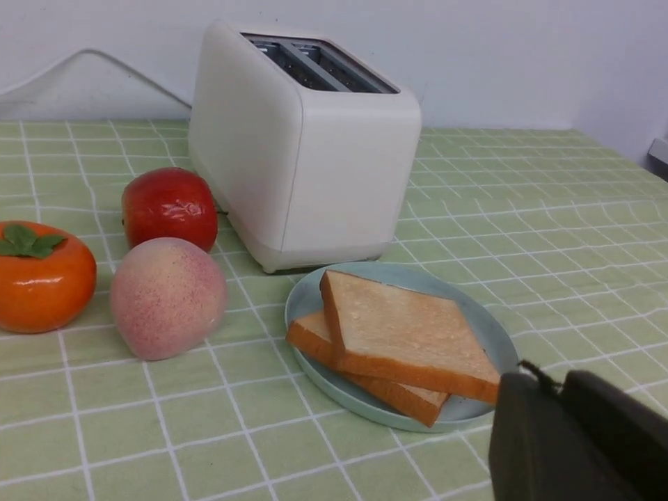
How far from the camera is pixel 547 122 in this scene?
3.773 ft

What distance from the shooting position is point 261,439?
396 mm

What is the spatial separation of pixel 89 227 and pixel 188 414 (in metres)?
0.236

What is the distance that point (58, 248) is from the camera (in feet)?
1.379

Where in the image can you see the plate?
(308,300)

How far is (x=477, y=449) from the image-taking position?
1.420ft

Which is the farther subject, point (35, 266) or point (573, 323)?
point (573, 323)

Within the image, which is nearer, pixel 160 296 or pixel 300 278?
pixel 160 296

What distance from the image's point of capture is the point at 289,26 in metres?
0.816

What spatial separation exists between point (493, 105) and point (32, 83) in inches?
27.78

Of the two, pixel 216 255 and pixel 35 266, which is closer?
pixel 35 266

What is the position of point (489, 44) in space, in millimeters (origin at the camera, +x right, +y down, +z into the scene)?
(239, -318, 988)

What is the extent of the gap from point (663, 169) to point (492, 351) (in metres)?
1.033

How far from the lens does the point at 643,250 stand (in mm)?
772

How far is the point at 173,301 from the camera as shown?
1.332 ft

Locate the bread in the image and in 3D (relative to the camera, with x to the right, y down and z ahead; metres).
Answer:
(399, 326), at (0.047, 0.055, 0.451)

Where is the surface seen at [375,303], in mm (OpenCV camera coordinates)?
(31, 39, 471)

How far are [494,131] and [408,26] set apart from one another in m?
0.250

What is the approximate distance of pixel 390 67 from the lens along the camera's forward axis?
92.5 centimetres
